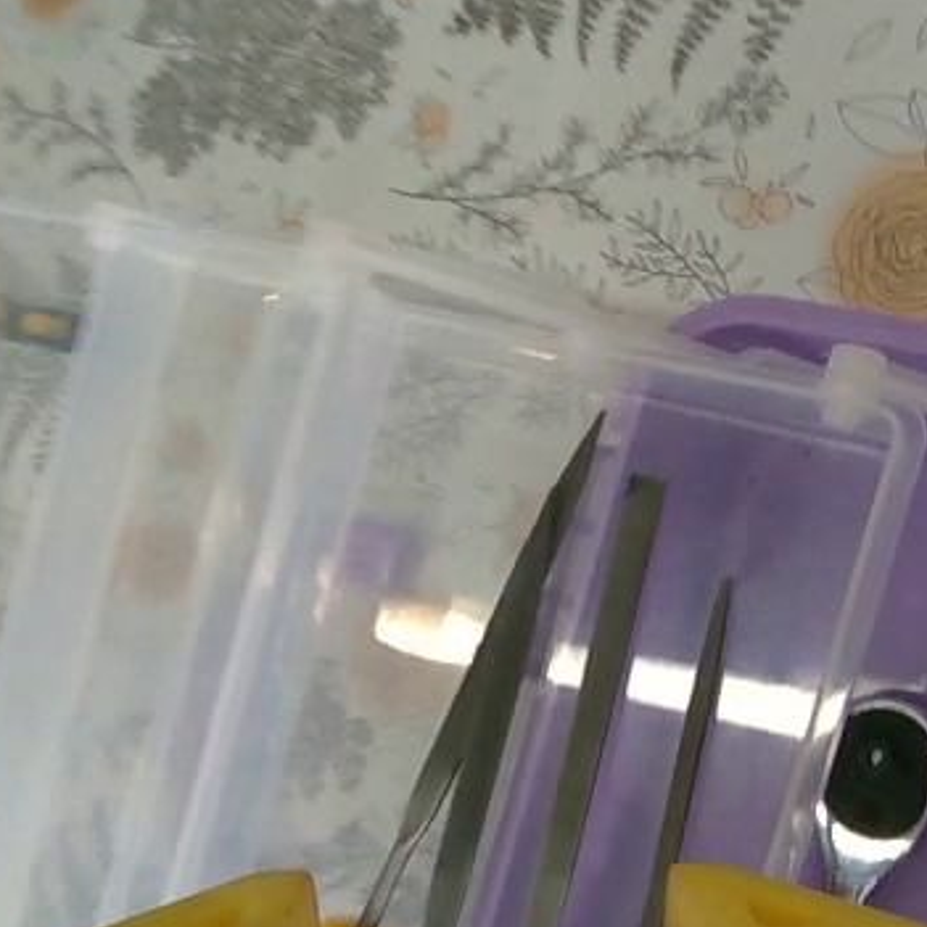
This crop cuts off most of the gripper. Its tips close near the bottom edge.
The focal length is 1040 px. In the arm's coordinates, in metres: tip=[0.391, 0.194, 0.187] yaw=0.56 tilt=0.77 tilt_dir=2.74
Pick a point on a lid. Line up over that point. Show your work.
Lid: at (159, 608)
Where the gripper would land: (762, 808)
Gap right in the picture ≈ -0.116 m
Gap up in the picture ≈ 0.039 m
Picture right, in the arm's axes = (cos(yaw), sin(yaw)) = (cos(0.56), sin(0.56)) = (0.847, 0.531)
Picture up, in the arm's axes = (-sin(yaw), cos(yaw)) = (-0.531, 0.847)
Move = gap right × picture right + gap up × picture up = -0.116 × (0.847, 0.531) + 0.039 × (-0.531, 0.847) = (-0.119, -0.029) m
Target = tip + move = (0.391, 0.194) + (-0.119, -0.029) = (0.272, 0.165) m
Length of the move = √((-0.119)² + (-0.029)²) = 0.122 m
Lined up already (within 0.02 m)? 0.122 ≥ 0.02, so no
